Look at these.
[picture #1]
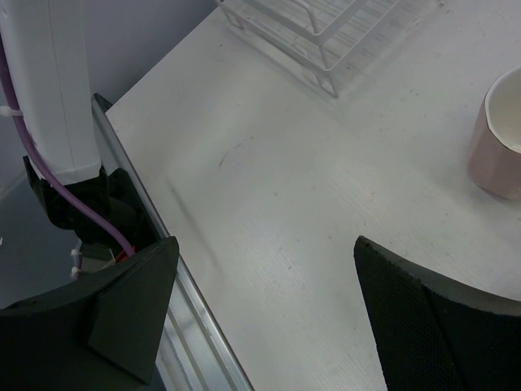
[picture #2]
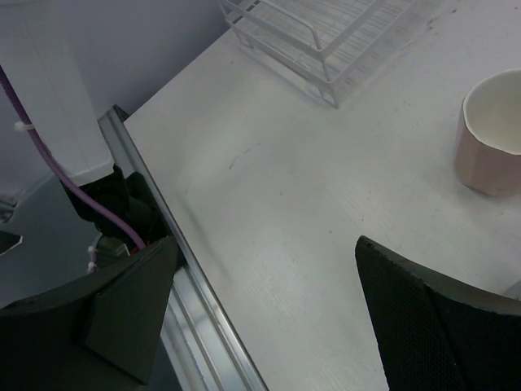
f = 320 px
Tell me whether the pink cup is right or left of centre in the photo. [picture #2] right
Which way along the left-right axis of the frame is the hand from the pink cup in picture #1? left
